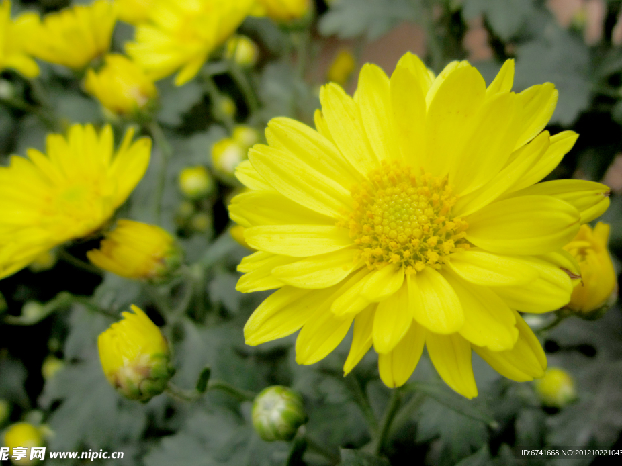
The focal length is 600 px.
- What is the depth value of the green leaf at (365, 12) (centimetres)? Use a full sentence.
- The estimated depth of the green leaf at (365, 12) from the camera is 14.0 centimetres.
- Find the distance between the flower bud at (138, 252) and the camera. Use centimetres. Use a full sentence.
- From the lens, the flower bud at (138, 252) is about 9.0 centimetres away.
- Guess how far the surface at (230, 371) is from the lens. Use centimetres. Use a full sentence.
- From the lens, the surface at (230, 371) is about 11.3 centimetres away.
